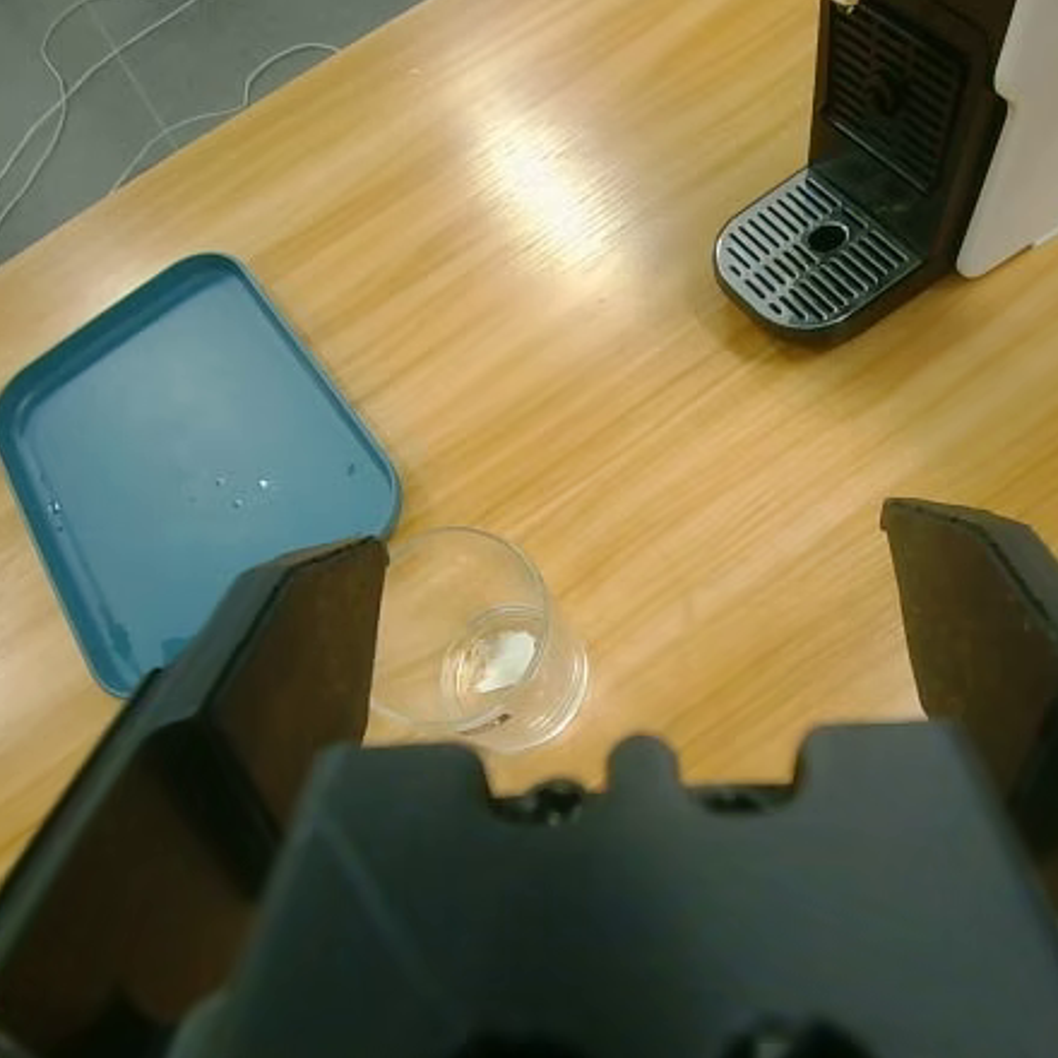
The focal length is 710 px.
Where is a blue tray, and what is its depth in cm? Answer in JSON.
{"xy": [179, 448], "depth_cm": 38.4}
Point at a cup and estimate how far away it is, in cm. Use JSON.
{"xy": [479, 662], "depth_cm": 32.1}
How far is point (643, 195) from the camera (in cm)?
40.1
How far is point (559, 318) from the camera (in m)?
0.381
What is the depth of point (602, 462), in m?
0.348
